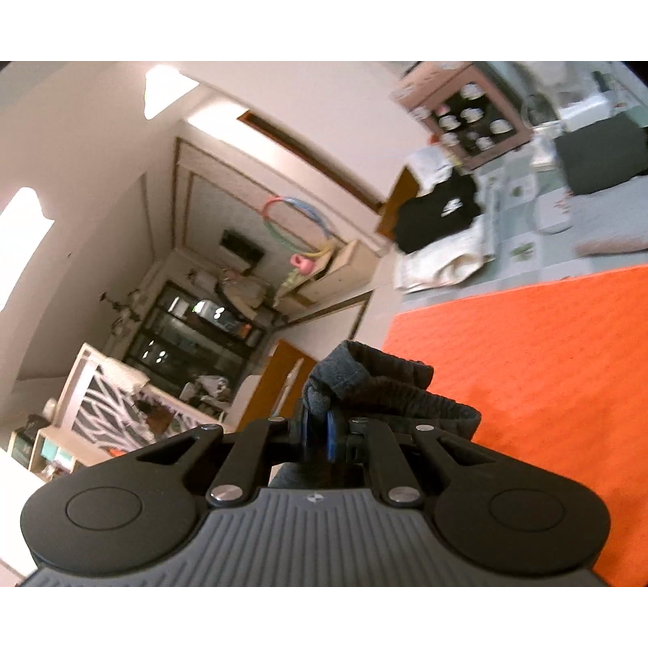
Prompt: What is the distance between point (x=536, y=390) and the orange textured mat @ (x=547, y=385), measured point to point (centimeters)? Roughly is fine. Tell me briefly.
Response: Looks like 2 cm.

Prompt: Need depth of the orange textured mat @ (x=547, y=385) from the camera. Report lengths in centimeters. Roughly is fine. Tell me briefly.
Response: About 32 cm.

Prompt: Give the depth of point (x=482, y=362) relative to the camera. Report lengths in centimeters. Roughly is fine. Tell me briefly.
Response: Close to 45 cm.

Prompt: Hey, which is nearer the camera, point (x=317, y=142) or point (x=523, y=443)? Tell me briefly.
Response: Point (x=523, y=443) is in front.

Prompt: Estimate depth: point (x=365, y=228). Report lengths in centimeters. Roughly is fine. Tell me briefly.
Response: I'd say 288 cm.

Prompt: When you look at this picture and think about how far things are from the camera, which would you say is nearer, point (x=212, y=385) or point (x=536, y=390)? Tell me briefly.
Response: Point (x=536, y=390) sits closer.

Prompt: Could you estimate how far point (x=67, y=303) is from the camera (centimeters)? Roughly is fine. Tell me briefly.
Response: It's about 254 cm away.

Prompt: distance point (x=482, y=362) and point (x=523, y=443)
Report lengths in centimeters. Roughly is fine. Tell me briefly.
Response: Somewhere around 17 cm.

